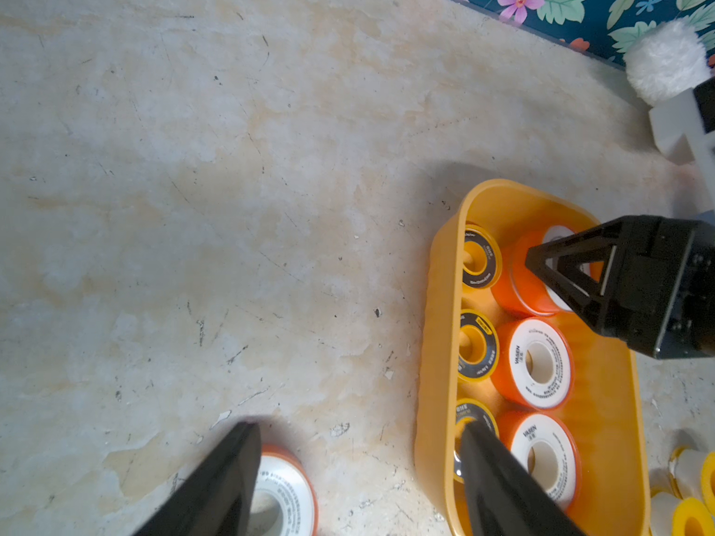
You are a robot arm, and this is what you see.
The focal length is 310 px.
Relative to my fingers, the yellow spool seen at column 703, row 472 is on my right.
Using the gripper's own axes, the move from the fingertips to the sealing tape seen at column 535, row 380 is 0.139m to the right, 0.115m down and 0.126m forward.
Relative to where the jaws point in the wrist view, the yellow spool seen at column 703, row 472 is 0.213m down.
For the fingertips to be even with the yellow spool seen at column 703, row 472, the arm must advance 0.114m.
